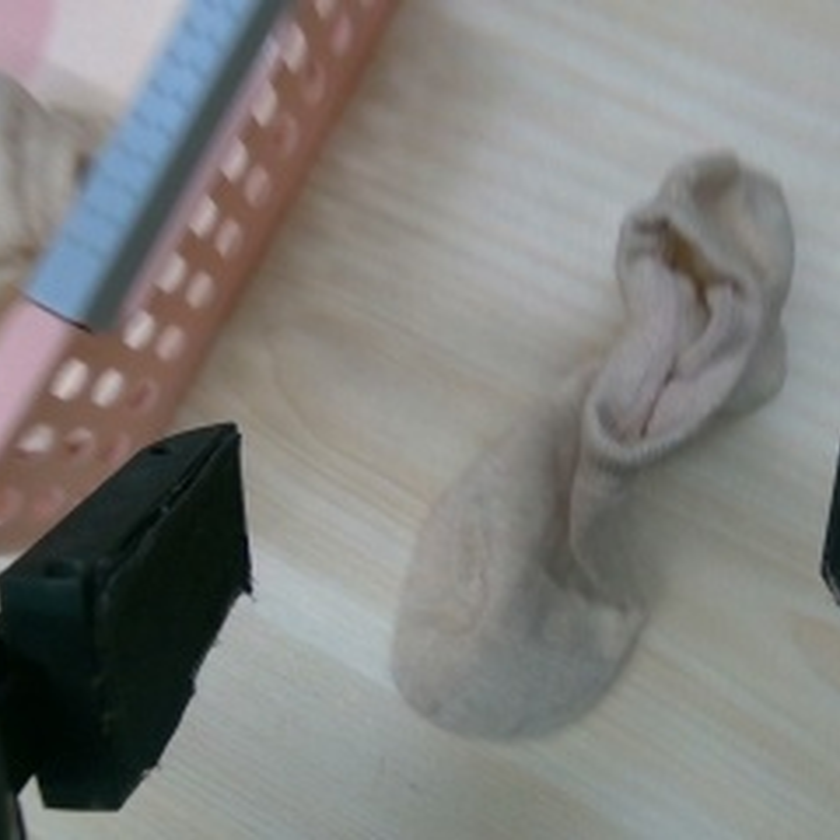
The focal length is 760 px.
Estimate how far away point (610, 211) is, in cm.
20.4
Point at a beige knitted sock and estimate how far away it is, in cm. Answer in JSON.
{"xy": [523, 603], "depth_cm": 19.5}
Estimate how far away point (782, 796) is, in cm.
18.5
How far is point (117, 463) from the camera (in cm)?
19.0
